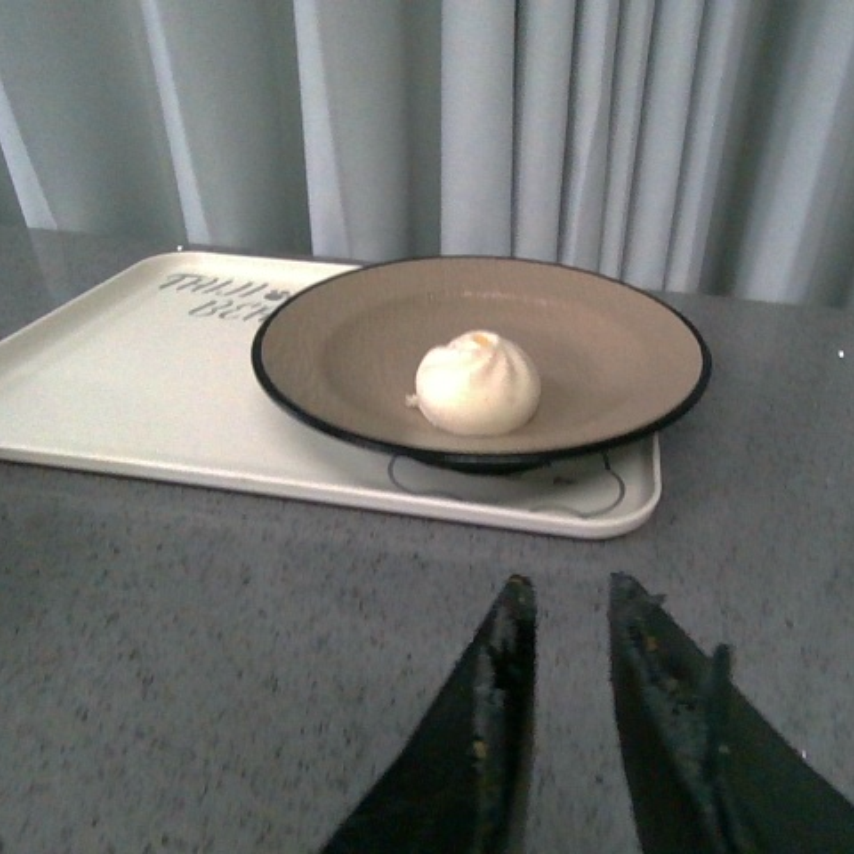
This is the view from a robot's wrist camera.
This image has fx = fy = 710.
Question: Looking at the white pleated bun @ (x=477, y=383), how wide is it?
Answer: 58 mm.

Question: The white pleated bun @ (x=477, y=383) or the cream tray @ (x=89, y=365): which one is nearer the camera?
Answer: The white pleated bun.

